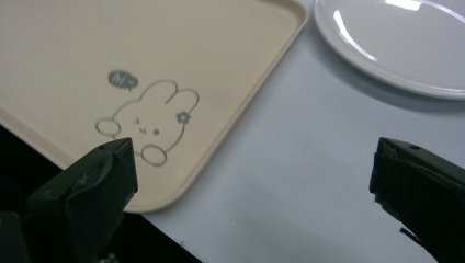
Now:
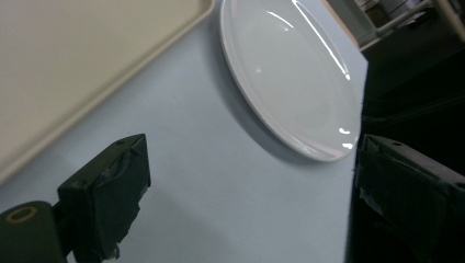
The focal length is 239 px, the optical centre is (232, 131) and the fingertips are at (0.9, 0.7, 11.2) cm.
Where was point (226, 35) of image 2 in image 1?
[326, 30]
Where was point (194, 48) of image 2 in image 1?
[304, 51]
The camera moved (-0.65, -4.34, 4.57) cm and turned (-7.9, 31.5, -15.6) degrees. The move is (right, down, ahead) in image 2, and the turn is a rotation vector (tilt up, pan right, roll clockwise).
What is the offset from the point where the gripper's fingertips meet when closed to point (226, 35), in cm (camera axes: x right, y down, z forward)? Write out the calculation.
Match in image 1: (326, 30)
Lens distortion: small
Corrected for the turn = (326, 30) rotated by (7.9, -31.5, 15.6) degrees = (220, 11)
Disparity in y = 11 − 35 = -24 px
Pixels from centre = 11 − 131 = -120 px
Depth = (focal length × move down − pixels from centre × move ahead) ÷ disparity = (239 × (-4.34) − (-120) × 4.57) ÷ (-24) = (-1037.26 − (-548.4)) ÷ (-24) = -488.86 ÷ (-24) = 20.4 cm
Right of the camera = (x − centre x) × depth ÷ focal length = (226 − 232) × 20.4 ÷ 239 = -0.5 cm
Down from the camera = (y − centre y) × depth ÷ focal length = (35 − 131) × 20.4 ÷ 239 = -8.2 cm
From the fingertips = (right, down, depth) − fingertips = (-0.5, -8.2, 20.4) − (0.9, 0.7, 11.2) = (-1.4, -8.9, 9.2) cm
Is that point where the fingertips would close? no
